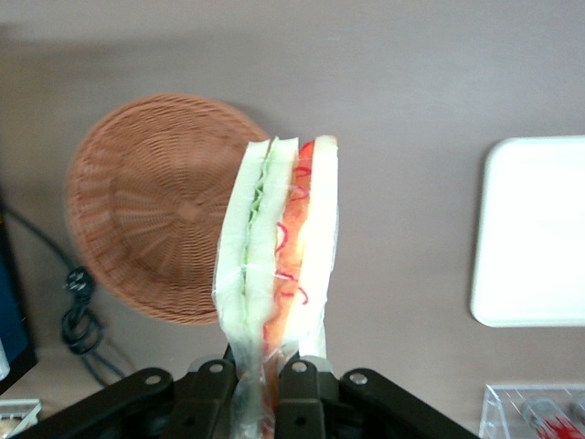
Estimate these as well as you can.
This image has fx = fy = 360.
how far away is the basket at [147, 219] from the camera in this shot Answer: The basket at [147, 219] sits 19.1 in from the camera.
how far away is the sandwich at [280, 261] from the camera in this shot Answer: The sandwich at [280, 261] sits 5.7 in from the camera.
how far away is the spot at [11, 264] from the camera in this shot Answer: The spot at [11, 264] sits 20.4 in from the camera.
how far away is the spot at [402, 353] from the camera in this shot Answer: The spot at [402, 353] sits 21.3 in from the camera.
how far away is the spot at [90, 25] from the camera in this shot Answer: The spot at [90, 25] sits 17.1 in from the camera.
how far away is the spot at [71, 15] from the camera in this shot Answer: The spot at [71, 15] sits 17.0 in from the camera.
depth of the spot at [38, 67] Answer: The distance from the camera to the spot at [38, 67] is 17.7 in.
